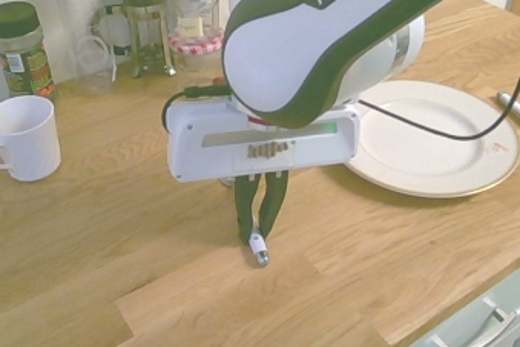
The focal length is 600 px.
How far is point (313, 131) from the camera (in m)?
0.611
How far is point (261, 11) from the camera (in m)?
0.402
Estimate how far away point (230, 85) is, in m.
0.434
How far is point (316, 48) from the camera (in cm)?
38.3
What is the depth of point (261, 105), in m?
0.419
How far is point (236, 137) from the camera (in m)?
0.589
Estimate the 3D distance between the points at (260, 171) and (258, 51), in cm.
23.4
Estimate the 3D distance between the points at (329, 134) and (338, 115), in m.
0.028
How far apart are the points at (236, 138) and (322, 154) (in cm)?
9.7
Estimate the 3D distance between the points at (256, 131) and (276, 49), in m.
0.204
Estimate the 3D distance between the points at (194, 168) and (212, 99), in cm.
7.1
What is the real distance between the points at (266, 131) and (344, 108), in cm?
8.1
